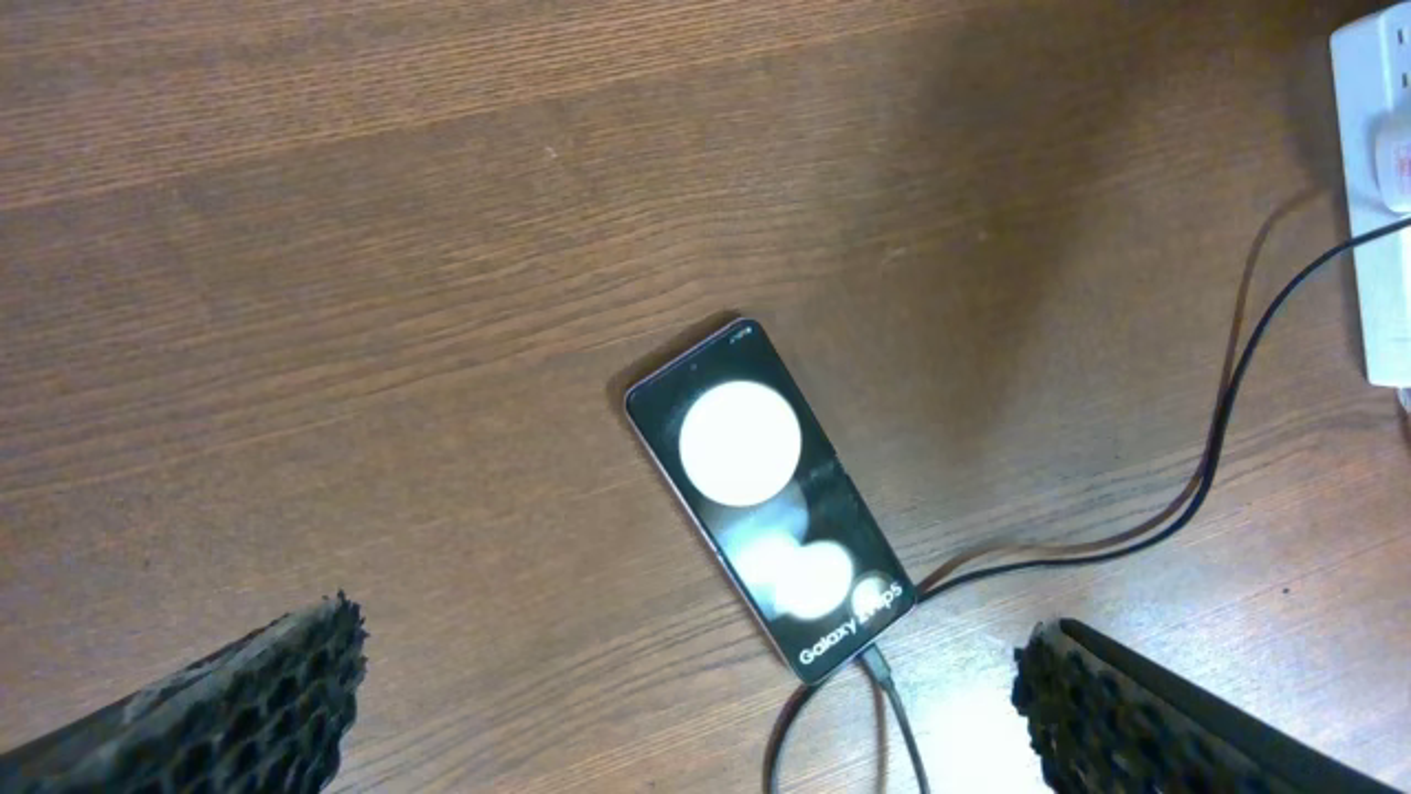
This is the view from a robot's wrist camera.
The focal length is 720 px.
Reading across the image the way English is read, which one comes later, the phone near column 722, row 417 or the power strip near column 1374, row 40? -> the power strip
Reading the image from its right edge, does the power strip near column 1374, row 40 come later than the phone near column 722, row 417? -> no
